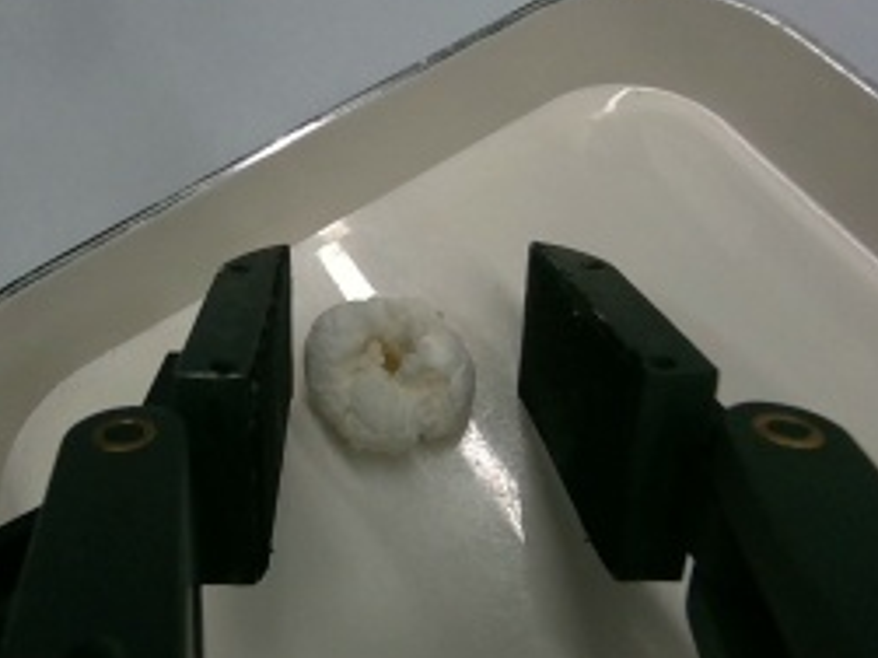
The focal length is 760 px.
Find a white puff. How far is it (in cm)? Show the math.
Pixel: (390, 369)
Opposite edges: (306, 374), (473, 374)
Size in pixels = 473 - 306 = 167 px
Physical size ≈ 2.3 cm
Distance = focal length * physical size / size in pixels = 760 * 2.3 / 167 = 10.5 cm
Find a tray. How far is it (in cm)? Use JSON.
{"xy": [638, 127], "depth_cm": 13.2}
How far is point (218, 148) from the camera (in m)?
0.14
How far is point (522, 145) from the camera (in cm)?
13.2
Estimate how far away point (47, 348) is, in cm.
11.4
